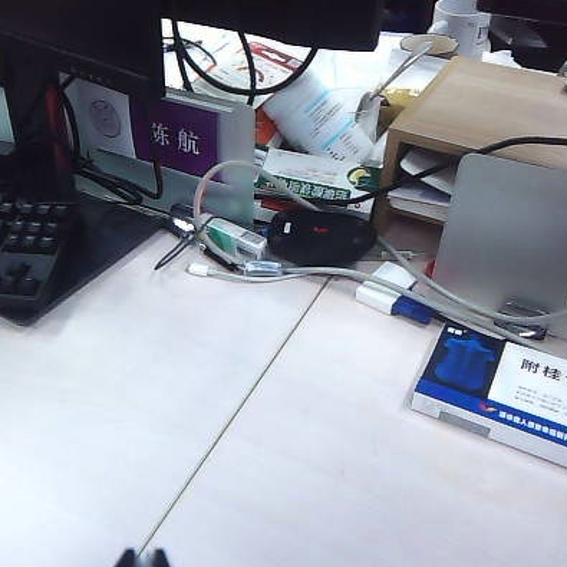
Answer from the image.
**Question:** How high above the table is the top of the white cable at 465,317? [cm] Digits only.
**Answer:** 1.9

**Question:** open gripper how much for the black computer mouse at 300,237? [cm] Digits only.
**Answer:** 5.9

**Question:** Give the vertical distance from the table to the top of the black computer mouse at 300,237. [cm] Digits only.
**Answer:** 4.8

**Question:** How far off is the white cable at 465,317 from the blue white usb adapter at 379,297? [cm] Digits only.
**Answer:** 8.1

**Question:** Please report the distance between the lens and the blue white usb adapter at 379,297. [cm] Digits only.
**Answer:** 64.2

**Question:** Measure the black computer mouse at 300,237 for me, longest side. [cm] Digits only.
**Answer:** 10.7

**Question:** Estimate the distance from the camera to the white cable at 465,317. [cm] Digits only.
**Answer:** 60.6

